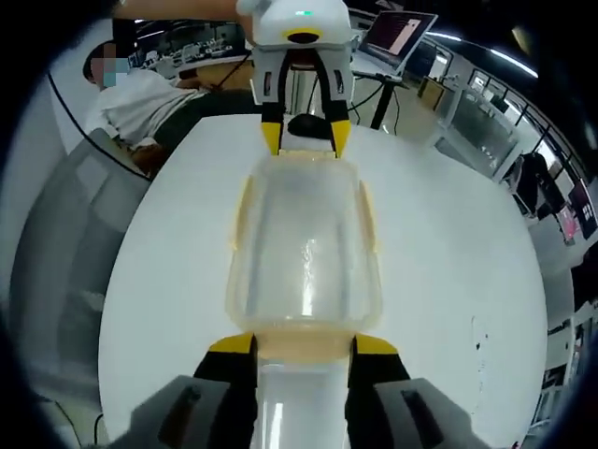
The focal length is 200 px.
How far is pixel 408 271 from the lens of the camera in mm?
240

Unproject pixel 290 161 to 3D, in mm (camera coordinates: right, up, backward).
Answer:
(-11, 81, -195)

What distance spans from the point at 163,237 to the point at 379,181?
0.363m

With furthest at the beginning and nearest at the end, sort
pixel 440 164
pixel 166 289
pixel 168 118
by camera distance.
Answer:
pixel 168 118, pixel 440 164, pixel 166 289

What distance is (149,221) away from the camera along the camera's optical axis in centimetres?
24.2

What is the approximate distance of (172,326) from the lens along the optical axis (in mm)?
179

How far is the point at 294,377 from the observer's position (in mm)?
170

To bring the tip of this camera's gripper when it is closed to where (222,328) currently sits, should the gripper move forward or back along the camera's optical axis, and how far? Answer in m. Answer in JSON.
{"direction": "forward", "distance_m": 0.061}

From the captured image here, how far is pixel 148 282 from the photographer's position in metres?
0.199

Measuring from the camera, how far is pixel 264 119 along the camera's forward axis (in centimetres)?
17.0

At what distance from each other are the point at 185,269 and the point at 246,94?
31.08 inches

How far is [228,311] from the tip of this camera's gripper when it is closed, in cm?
11.3

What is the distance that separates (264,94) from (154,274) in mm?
252

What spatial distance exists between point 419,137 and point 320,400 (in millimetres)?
2616

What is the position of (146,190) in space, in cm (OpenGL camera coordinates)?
(-29.2, 9.2, -28.0)

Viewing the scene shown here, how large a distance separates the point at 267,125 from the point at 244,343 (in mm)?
190

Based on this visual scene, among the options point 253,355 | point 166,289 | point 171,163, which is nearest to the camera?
point 253,355

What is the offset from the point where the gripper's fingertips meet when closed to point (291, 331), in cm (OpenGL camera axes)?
(-1.7, 0.1, 2.2)

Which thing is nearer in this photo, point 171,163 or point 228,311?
point 228,311

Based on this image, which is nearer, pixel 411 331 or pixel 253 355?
pixel 253 355

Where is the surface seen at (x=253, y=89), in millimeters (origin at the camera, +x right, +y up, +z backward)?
(-46, 148, -149)

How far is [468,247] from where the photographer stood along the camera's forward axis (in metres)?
0.272

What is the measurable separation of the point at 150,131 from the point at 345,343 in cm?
91.0

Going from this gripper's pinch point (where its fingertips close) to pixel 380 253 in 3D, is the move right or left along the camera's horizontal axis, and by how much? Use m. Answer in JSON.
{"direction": "right", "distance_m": 0.097}

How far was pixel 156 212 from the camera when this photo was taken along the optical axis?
251mm

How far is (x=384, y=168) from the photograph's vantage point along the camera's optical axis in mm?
340

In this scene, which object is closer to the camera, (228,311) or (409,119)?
(228,311)
